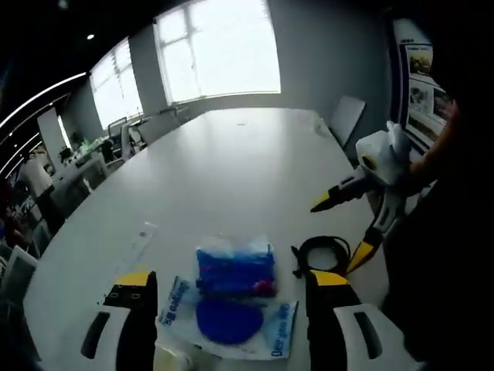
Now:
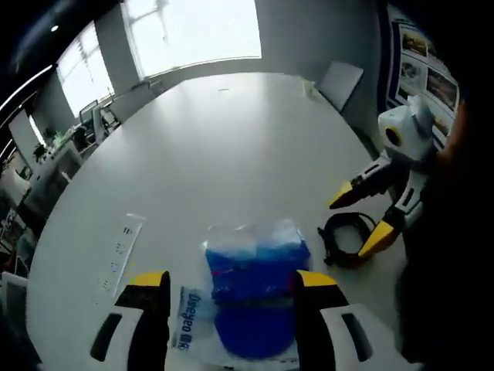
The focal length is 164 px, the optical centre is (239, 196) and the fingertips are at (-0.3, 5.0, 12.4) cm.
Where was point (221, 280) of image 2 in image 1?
[206, 274]
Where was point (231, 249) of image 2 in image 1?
[215, 251]
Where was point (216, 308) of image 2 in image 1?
[200, 296]
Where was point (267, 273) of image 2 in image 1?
[239, 272]
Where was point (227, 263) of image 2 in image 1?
[212, 262]
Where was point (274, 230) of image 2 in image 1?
[250, 241]
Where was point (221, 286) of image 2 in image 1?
[204, 278]
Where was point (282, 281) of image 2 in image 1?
[250, 281]
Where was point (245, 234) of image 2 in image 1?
[225, 240]
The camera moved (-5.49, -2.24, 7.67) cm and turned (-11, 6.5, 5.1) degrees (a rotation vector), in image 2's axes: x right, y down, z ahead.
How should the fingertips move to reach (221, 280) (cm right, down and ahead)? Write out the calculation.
Match in image 1: (206, 274)
Lens distortion: small
With the camera's turn undone = (206, 274) rotated by (11, -6.5, -5.1) degrees = (195, 243)
Shift in y = 243 - 280 = -37 px
Pixels from centre = 243 - 196 = 47 px
Depth = (focal length * move down - pixels from centre * move ahead) / shift = (164 * (-2.24) - 47 * 7.67) / (-37) = (-367.36 - 360.49) / (-37) = -727.85 / (-37) = 19.7 cm
Right of the camera ~ -2.4 cm
Down from the camera ~ 11.3 cm
Offset = (right, down, depth) - fingertips = (-2.4, 11.3, 19.7) - (-0.3, 5.0, 12.4) = (-2.1, 6.3, 7.3) cm
Between the fingers? no
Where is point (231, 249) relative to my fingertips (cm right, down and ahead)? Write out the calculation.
Match in image 1: (215, 251)
Lens distortion: small
With the camera's turn undone = (215, 251) rotated by (11, -6.5, -5.1) degrees = (201, 221)
Shift in x = 201 - 231 = -30 px
Pixels from centre = 201 - 239 = -38 px
Depth = (focal length * move right - pixels from centre * move ahead) / shift = (164 * (-5.49) - (-38) * 7.67) / (-30) = (-900.36 - (-291.46)) / (-30) = -608.9 / (-30) = 20.3 cm
Right of the camera ~ -1.0 cm
Down from the camera ~ 6.8 cm
Offset = (right, down, depth) - fingertips = (-1.0, 6.8, 20.3) - (-0.3, 5.0, 12.4) = (-0.7, 1.8, 7.9) cm
Between the fingers? no
